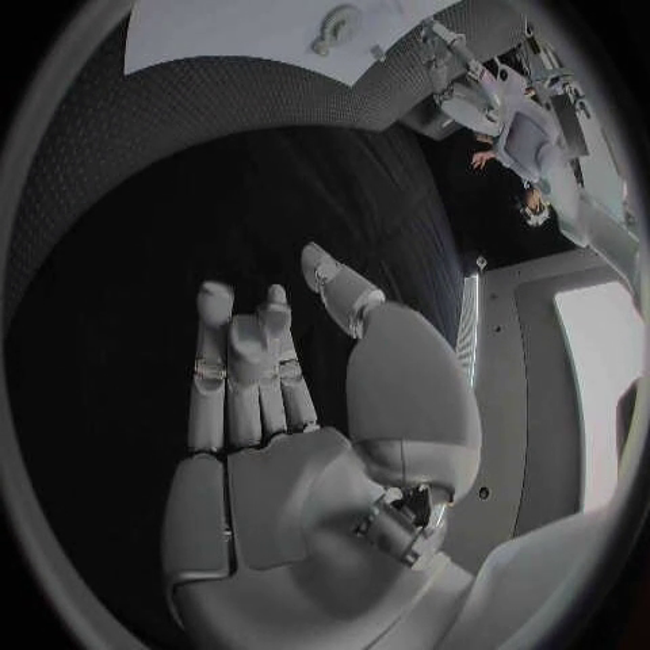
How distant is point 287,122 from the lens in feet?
0.929
